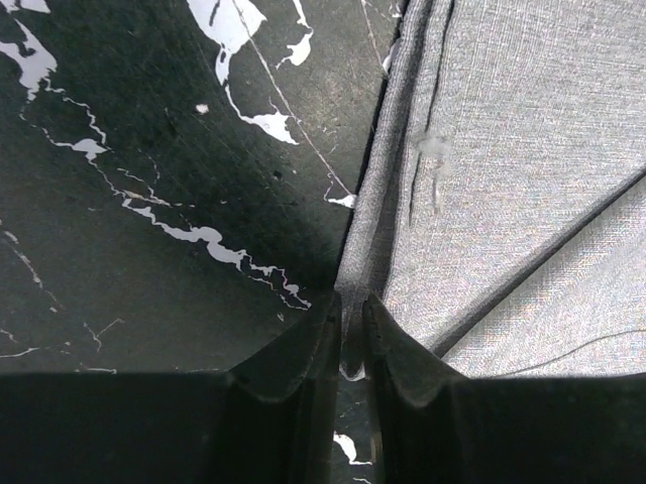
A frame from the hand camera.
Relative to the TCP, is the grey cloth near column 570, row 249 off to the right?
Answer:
Yes.
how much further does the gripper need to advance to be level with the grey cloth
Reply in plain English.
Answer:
The axial distance from the jaws to the grey cloth is 30 millimeters.
